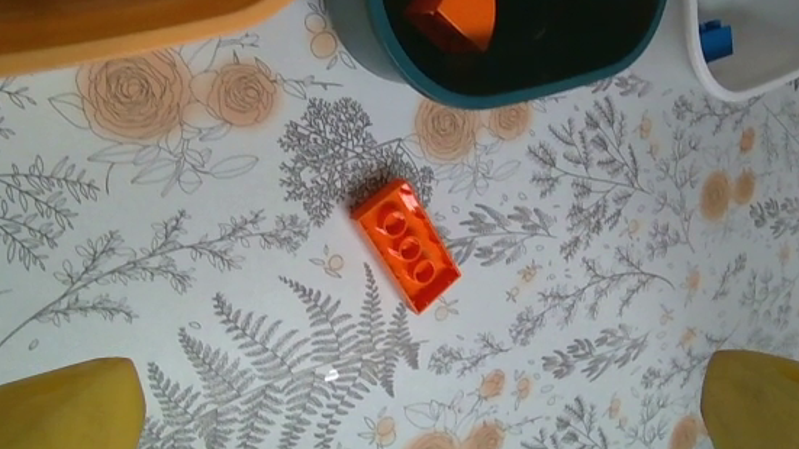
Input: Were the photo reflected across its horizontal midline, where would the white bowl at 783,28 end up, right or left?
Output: Right.
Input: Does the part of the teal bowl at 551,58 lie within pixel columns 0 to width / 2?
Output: No.
